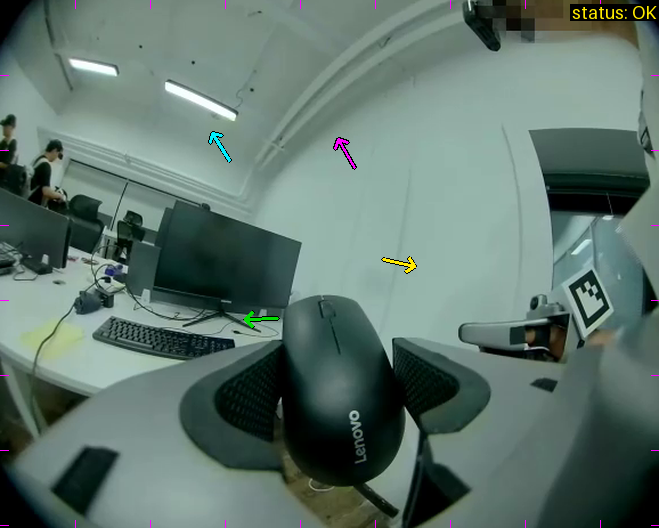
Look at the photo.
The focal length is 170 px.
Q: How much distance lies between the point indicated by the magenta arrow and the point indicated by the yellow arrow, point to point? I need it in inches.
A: A straight line from the point indicated by the magenta arrow to the point indicated by the yellow arrow would be 62.7 inches long.
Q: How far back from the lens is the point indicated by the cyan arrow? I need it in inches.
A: The z-distance from the camera to the point indicated by the cyan arrow is 89.8 inches.
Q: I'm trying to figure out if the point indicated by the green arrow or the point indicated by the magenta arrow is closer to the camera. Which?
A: From the camera's viewpoint, the closer of the point indicated by the green arrow and the point indicated by the magenta arrow is the point indicated by the green arrow.
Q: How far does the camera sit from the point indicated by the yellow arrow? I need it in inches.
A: In this image, the depth of the point indicated by the yellow arrow is roughly 26.1 inches.
